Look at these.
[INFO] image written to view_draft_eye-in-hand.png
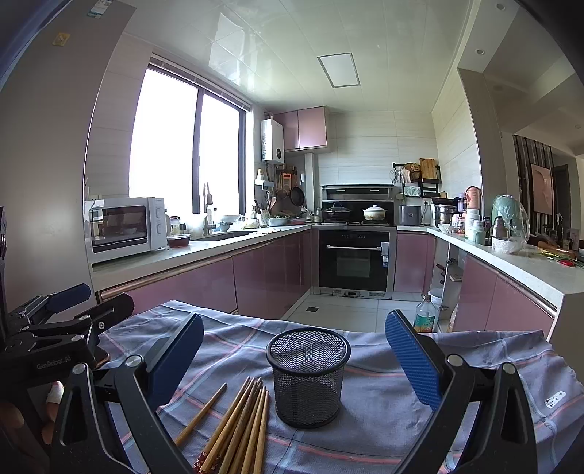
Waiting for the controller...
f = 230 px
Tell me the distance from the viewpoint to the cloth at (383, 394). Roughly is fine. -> 9 inches
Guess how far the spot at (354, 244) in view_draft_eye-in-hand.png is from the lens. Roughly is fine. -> 90 inches
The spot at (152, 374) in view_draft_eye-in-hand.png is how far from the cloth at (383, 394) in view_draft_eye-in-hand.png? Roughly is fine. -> 11 inches
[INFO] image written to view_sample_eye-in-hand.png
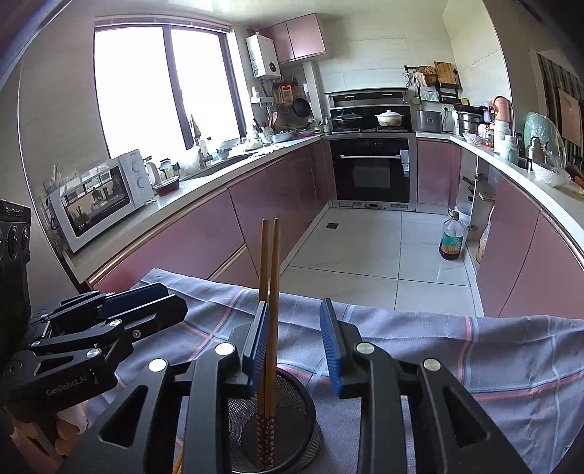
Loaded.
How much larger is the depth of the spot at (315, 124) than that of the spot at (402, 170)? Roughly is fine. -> 15 inches
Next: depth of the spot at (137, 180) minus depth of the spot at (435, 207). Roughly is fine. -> -43 inches
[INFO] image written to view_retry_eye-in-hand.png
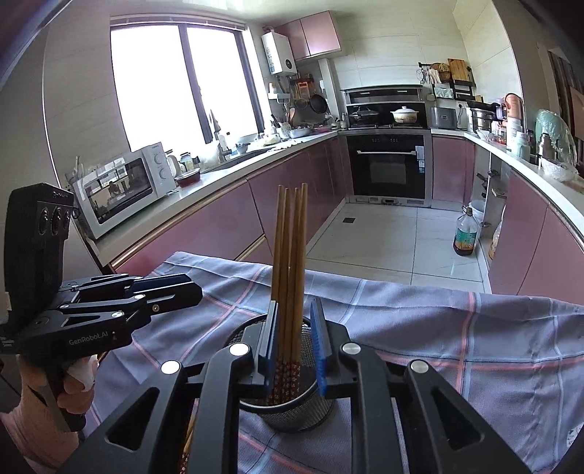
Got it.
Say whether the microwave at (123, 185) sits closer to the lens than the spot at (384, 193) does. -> yes
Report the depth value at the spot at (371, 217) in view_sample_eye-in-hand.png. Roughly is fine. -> 80 inches
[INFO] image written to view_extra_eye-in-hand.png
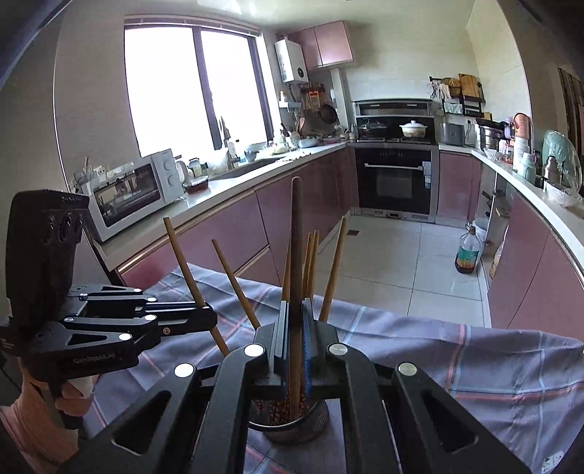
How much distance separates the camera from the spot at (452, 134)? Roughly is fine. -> 56 inches
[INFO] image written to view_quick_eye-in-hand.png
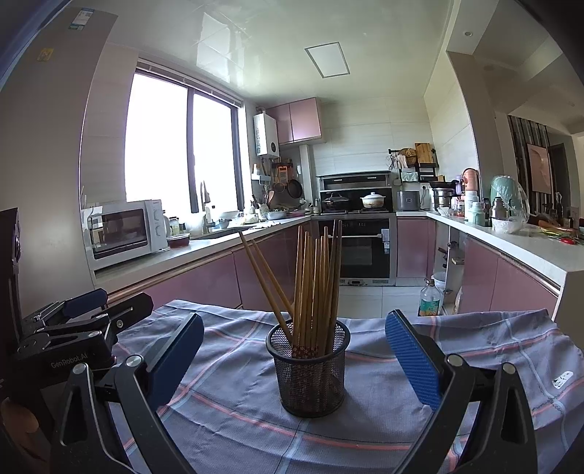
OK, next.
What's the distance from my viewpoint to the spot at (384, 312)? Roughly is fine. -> 69 inches
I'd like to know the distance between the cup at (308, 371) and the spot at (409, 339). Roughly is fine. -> 5 inches
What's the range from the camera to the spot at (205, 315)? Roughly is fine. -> 18 inches
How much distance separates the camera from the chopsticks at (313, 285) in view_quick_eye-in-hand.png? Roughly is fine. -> 11 inches
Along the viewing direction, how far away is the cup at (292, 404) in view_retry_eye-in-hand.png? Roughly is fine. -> 5 inches
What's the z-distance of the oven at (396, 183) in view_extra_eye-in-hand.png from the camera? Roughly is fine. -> 76 inches
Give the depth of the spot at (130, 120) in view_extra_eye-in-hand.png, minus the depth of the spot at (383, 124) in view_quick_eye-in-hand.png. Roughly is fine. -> -58 inches
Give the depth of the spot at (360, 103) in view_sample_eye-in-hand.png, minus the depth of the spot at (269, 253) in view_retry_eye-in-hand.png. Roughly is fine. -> 28 inches
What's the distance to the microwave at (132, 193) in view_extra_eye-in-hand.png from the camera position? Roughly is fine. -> 28 inches
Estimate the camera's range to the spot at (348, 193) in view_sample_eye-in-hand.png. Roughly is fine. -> 87 inches
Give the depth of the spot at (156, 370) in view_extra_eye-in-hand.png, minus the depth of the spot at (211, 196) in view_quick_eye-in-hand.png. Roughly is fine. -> -68 inches
